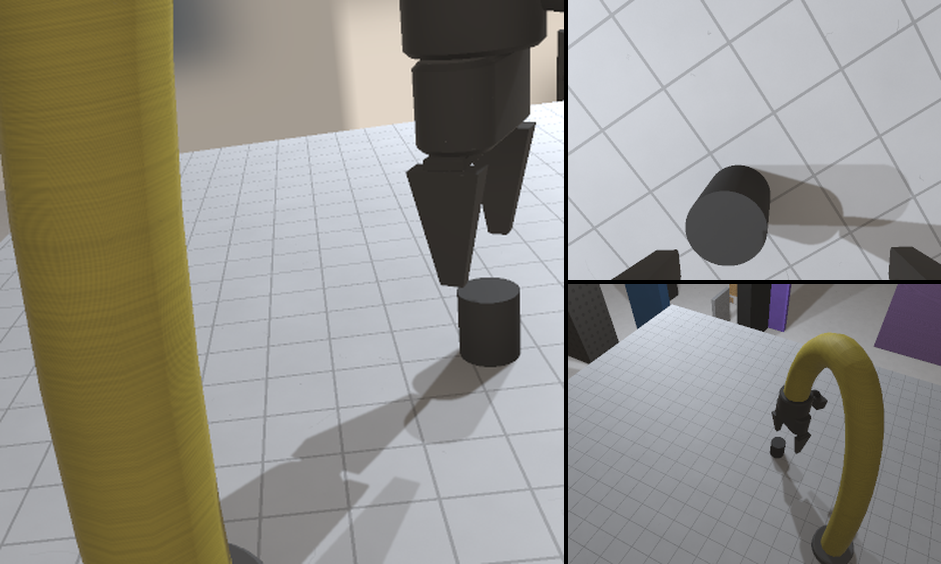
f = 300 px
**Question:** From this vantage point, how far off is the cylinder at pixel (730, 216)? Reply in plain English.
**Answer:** About 14.3 centimetres.

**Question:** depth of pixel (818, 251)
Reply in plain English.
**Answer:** Looks like 19.2 centimetres.

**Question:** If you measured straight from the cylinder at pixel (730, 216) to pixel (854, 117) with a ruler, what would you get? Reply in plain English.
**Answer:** The distance is about 9.1 centimetres.

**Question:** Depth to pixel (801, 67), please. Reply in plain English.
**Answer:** It's 17.2 centimetres away.

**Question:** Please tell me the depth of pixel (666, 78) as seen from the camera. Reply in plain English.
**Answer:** I'd say 18.0 centimetres.

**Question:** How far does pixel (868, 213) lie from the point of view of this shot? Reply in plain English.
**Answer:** Pixel (868, 213) sits about 18.4 centimetres away.

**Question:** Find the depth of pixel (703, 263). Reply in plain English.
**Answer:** Its depth is about 20.0 centimetres.

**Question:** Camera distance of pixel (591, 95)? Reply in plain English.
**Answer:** Its depth is about 18.6 centimetres.

